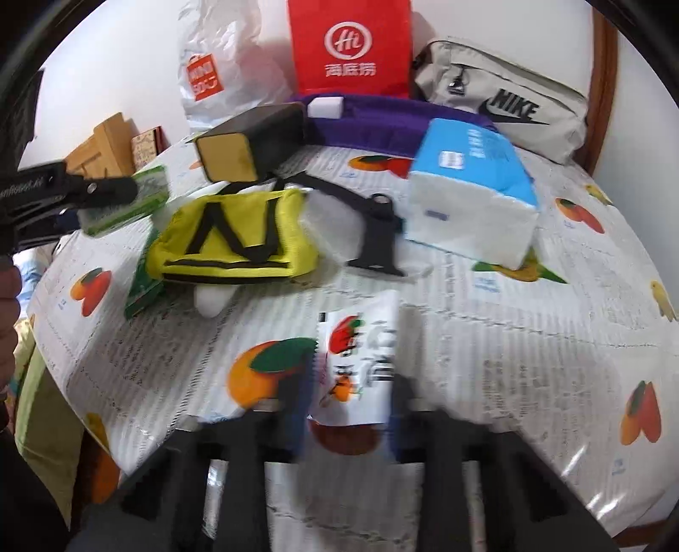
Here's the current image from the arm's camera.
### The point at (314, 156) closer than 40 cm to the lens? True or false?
true

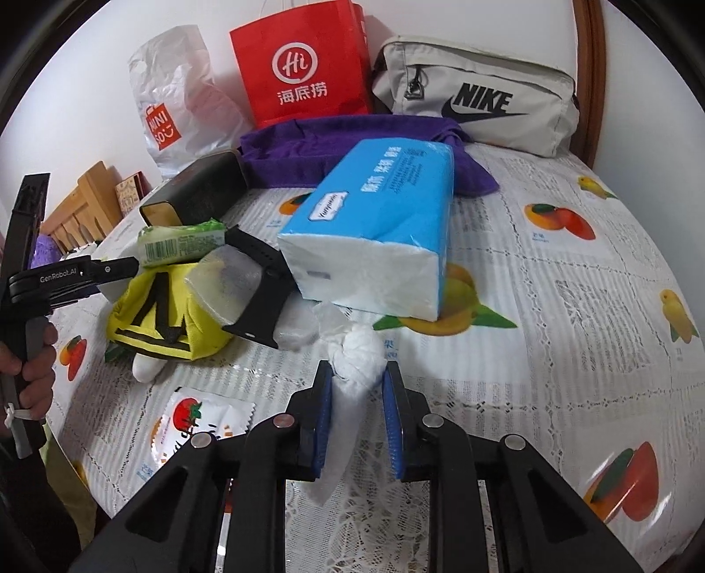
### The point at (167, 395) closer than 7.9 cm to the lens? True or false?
false

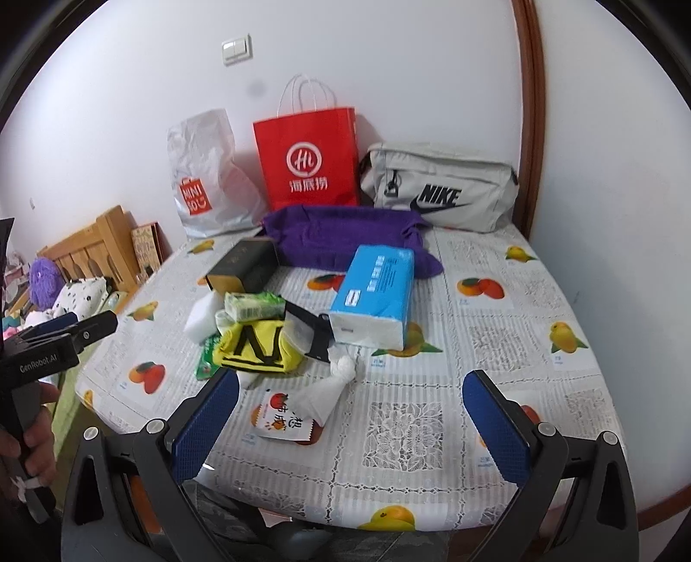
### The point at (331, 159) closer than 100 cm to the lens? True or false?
true

